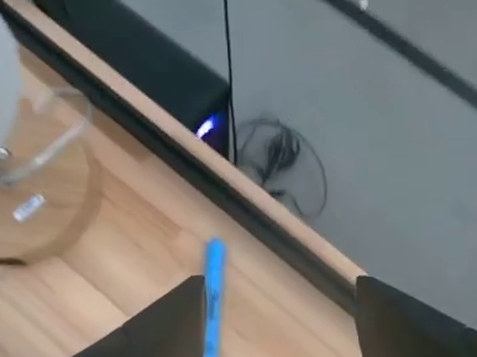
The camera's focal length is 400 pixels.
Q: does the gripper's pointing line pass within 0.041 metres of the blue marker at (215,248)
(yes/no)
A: No
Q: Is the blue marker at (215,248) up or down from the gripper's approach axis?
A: Down
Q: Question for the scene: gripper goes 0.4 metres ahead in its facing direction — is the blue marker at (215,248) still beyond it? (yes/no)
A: No
